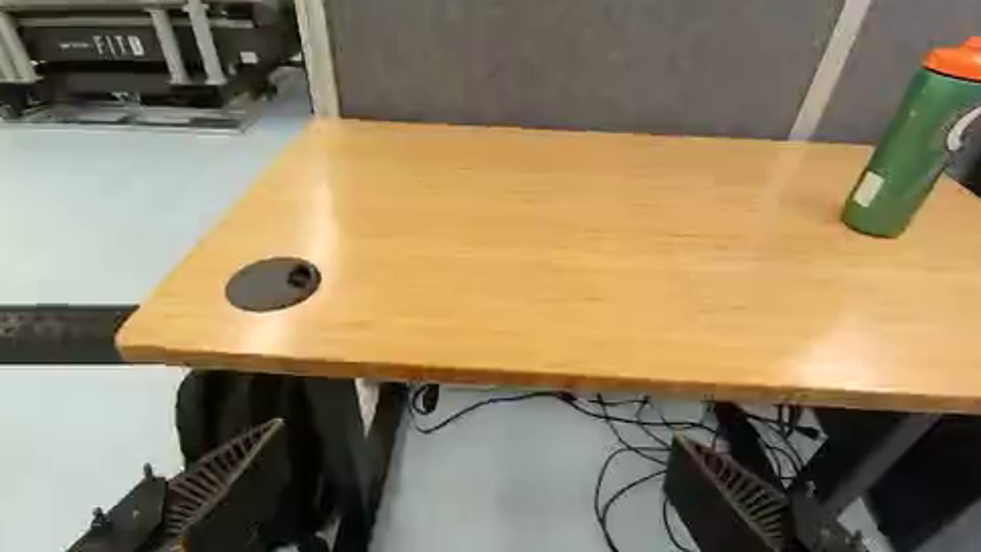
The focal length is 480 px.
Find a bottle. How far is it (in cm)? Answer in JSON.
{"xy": [949, 89], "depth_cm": 48.3}
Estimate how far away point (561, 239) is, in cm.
57.6
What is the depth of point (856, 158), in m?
0.80
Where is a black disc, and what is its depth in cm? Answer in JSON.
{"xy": [276, 282], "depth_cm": 49.3}
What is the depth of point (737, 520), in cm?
13.3
